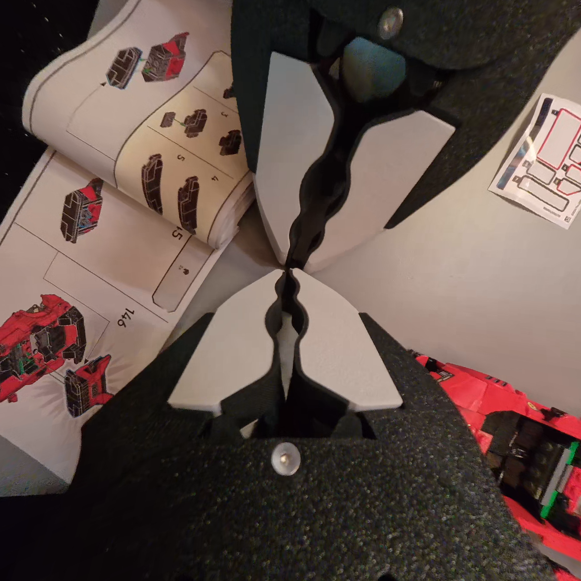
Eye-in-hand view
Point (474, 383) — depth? 12.3 cm
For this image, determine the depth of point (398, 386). 6.9 cm
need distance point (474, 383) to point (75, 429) 23.5 cm
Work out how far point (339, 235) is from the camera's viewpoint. 11.6 cm
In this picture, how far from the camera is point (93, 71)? 13.5 cm
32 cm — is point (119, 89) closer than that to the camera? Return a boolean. true
